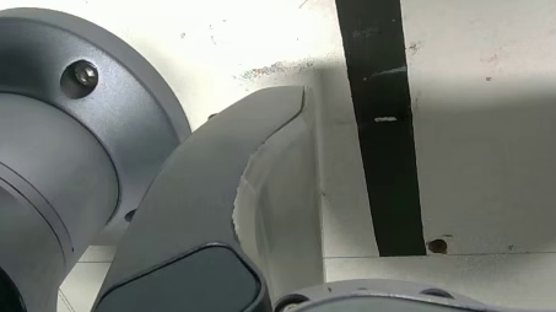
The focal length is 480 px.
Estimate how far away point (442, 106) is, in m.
0.167
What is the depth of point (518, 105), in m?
0.163
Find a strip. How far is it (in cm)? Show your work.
Pixel: (377, 86)
Endpoints: (346, 63), (406, 57)
Size in the image = sqrt((406 - 346)^2 + (63 - 57)^2) = 60 px
Real size ≈ 2.0 cm
Depth = focal length * real size / size in the image = 480 * 2.0 / 60 = 16.0 cm
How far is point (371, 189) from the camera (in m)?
0.191
